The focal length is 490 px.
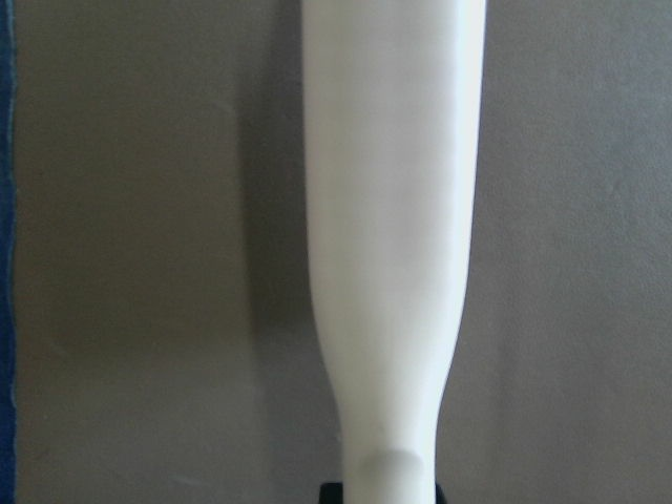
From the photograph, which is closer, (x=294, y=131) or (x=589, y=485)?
(x=294, y=131)

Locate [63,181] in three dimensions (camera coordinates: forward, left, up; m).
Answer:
(0.175, 0.099, 0.025)

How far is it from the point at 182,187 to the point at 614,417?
19.0 centimetres

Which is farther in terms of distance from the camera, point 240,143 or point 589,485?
point 589,485

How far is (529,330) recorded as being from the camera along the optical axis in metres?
0.187

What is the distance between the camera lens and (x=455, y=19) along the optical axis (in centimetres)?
10.6

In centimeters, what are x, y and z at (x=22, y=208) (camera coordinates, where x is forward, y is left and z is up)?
(17.6, 11.4, 1.5)

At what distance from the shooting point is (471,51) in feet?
0.368

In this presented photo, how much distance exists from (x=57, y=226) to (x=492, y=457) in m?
0.188

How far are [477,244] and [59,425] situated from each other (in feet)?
0.570

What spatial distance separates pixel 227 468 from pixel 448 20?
173mm

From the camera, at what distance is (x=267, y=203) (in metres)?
0.178

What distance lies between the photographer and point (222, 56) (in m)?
0.171

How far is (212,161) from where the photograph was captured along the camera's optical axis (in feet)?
0.576

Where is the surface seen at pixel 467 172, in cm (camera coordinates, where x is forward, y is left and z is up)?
(11.3, -3.0, 1.8)

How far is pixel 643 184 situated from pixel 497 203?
56 millimetres

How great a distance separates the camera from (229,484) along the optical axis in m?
0.191

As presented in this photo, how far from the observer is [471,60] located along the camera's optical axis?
0.112 m

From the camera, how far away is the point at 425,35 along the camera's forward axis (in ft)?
0.335

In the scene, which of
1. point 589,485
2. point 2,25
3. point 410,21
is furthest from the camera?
point 589,485

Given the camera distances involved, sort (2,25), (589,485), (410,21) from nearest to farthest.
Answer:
(410,21)
(2,25)
(589,485)

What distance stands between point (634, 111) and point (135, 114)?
0.595 ft
